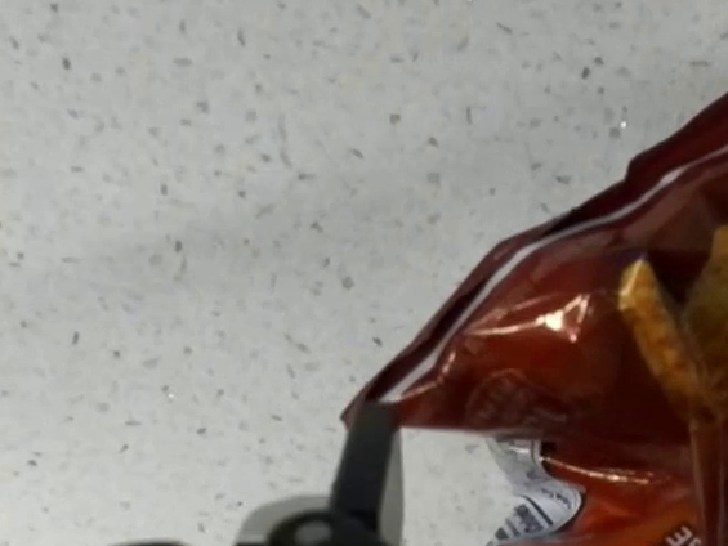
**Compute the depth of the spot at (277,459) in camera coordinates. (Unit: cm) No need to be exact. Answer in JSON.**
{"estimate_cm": 25}

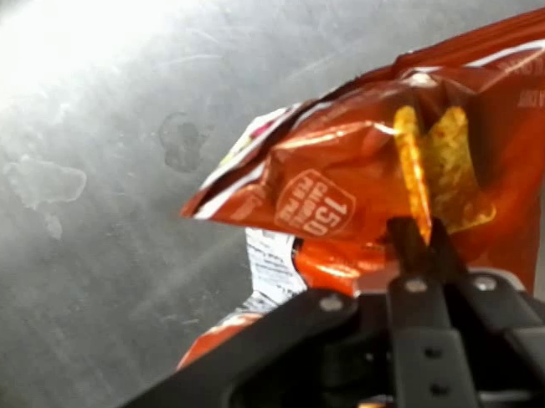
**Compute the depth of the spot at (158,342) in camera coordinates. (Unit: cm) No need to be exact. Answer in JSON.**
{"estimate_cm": 28}

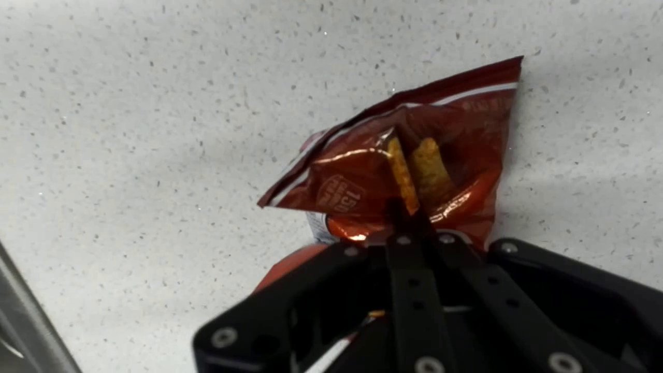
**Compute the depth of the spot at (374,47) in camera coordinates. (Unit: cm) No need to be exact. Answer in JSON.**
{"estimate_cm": 18}

